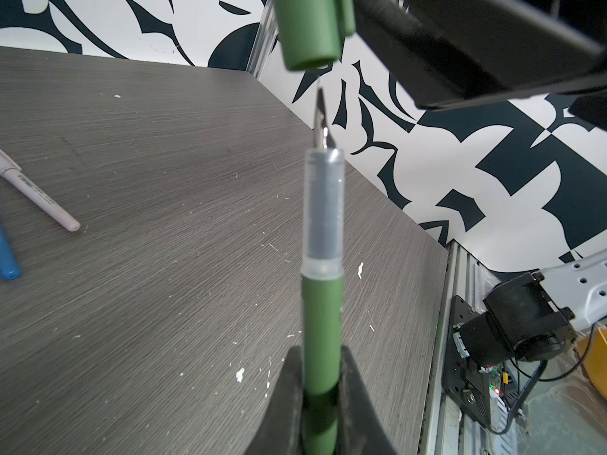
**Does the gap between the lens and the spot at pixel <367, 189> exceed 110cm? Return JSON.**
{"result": false}

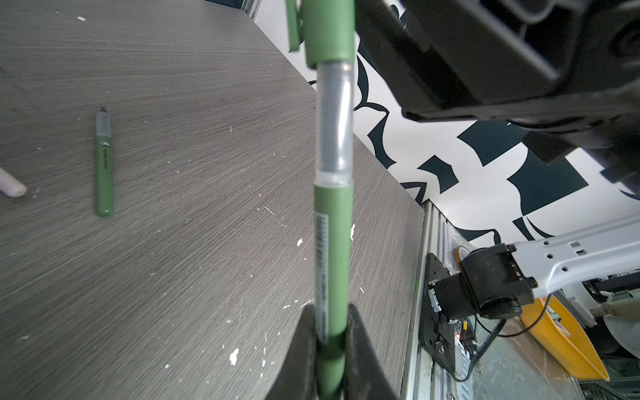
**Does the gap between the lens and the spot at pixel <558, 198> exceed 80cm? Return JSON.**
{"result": false}

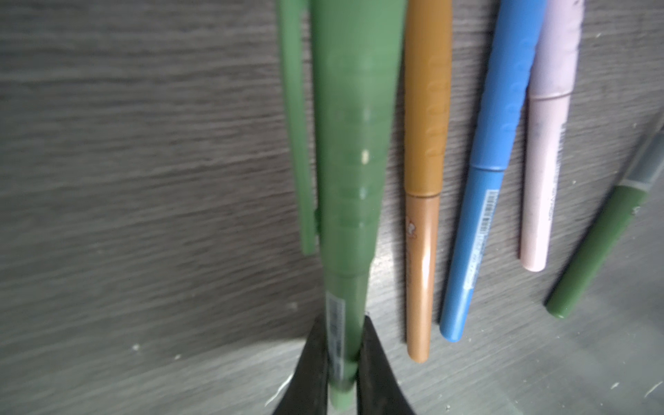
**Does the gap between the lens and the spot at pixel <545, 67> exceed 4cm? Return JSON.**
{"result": true}

